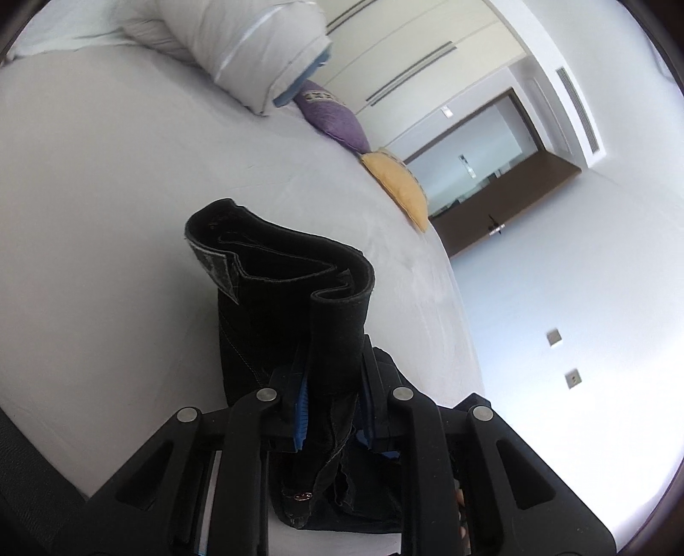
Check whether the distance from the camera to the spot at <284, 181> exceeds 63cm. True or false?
False.
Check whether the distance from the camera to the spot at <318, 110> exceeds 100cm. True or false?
False.
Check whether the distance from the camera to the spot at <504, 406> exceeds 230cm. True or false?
False.
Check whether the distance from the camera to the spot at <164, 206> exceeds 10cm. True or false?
True.
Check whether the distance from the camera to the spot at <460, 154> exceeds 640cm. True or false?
False.
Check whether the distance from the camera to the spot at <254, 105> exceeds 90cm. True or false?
False.
